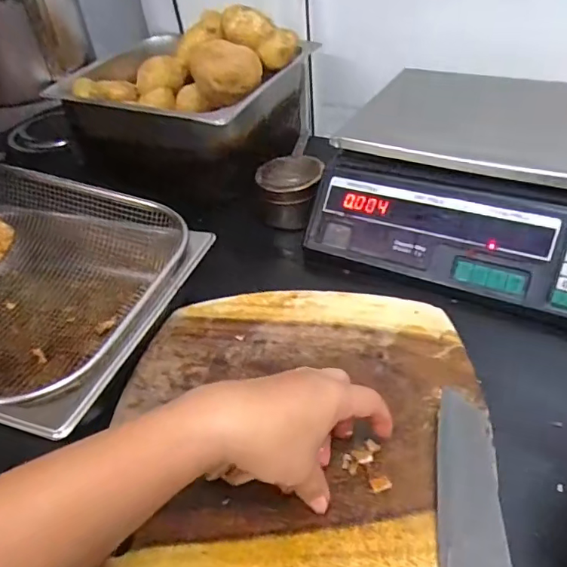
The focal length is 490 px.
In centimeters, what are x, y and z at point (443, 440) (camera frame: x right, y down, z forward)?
(11.4, 11.2, 34.8)

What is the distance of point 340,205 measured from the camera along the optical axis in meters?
0.553

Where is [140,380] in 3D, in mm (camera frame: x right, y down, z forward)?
(-129, 88, 444)

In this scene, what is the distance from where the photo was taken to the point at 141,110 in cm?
67.2

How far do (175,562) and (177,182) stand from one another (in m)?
0.519

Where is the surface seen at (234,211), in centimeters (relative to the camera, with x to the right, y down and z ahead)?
(-6.7, -9.7, 66.2)

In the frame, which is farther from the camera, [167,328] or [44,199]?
[44,199]

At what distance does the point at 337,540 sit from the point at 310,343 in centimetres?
17.5

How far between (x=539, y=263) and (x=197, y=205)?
0.439m

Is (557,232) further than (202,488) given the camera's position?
Yes

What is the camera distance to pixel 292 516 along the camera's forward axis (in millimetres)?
337

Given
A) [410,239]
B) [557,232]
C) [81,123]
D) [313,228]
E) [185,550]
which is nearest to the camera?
[185,550]

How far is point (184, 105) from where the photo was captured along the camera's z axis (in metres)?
0.692

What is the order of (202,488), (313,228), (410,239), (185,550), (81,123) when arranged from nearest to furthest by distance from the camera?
(185,550), (202,488), (410,239), (313,228), (81,123)

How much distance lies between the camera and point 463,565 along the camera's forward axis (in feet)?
0.966

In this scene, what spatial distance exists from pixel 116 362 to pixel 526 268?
1.259ft

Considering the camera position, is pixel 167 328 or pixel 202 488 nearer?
pixel 202 488

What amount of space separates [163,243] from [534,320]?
390mm

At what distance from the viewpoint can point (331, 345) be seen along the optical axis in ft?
1.477

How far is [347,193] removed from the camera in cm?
55.1

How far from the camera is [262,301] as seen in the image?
500mm

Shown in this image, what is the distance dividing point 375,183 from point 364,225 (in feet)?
0.153

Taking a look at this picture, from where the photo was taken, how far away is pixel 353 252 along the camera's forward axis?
540mm
